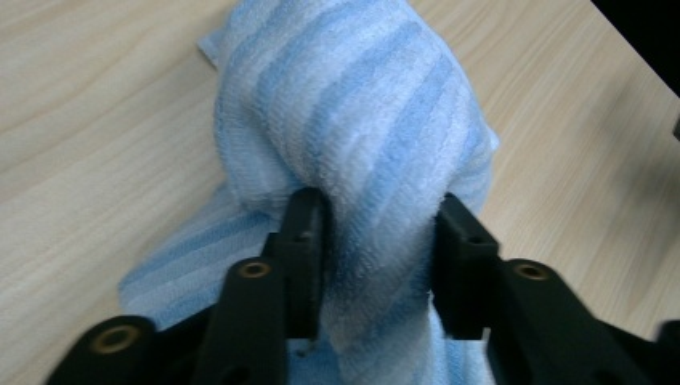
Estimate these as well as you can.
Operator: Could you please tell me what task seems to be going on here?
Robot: The gripper seems to be grasping a striped towel on a wooden surface.
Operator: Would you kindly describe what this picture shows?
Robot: A black two-jawed gripper is pinching a bunched-up blue and white striped towel on a light wood-grain surface.
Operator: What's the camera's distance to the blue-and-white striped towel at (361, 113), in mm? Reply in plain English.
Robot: Approximately 90 mm.
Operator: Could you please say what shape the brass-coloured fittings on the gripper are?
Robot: The brass-coloured fittings are round, like small rings.
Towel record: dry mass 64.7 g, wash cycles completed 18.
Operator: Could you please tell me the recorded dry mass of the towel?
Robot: The towel's recorded dry mass is 64.7 g.
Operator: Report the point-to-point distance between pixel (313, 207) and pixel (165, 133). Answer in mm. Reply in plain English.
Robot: Straight line: 109 mm.
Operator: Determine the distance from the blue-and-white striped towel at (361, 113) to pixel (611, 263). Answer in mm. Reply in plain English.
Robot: That's roughly 232 mm.
